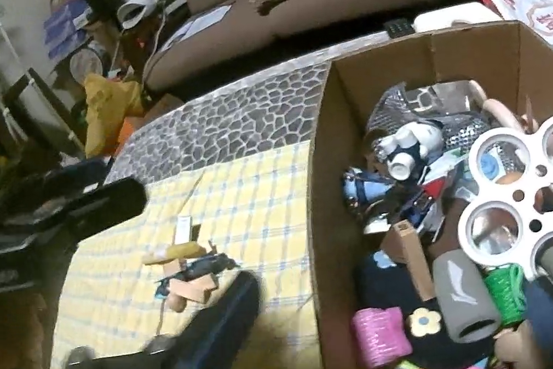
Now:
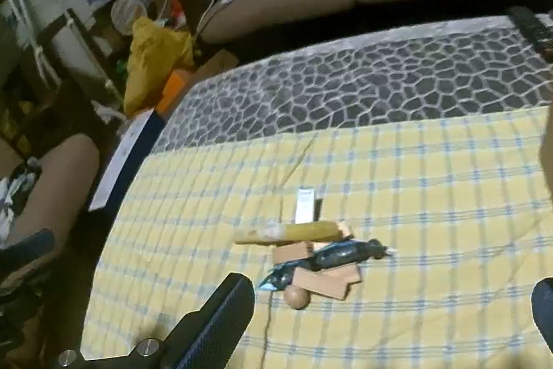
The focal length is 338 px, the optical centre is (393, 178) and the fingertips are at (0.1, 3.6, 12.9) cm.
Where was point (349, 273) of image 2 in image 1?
[207, 282]
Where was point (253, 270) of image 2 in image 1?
[154, 284]
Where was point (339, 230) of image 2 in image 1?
[201, 247]
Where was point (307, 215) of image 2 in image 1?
[184, 237]
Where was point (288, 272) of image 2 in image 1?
[168, 283]
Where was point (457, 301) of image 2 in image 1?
[279, 302]
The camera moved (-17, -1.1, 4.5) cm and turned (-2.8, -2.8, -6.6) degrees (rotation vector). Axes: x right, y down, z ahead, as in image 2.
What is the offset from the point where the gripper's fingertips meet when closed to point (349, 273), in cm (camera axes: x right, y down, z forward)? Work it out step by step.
In image 1: (207, 282)
Lens distortion: too large to triangulate
Estimated depth ~ 30.9 cm
Right of the camera ~ -4.1 cm
Down from the camera ~ 8.9 cm
Offset = (right, down, depth) - fingertips = (-4.1, 8.9, 30.9) - (0.1, 3.6, 12.9) = (-4.2, 5.3, 18.0) cm
Would the fingertips close on that exact spot? no
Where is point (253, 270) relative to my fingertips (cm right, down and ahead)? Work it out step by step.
In image 1: (154, 284)
Lens distortion: too large to triangulate
Estimated depth ~ 33.7 cm
Right of the camera ~ -15.2 cm
Down from the camera ~ 9.9 cm
Offset = (right, down, depth) - fingertips = (-15.2, 9.9, 33.7) - (0.1, 3.6, 12.9) = (-15.3, 6.3, 20.8) cm
Would the fingertips close on that exact spot? no
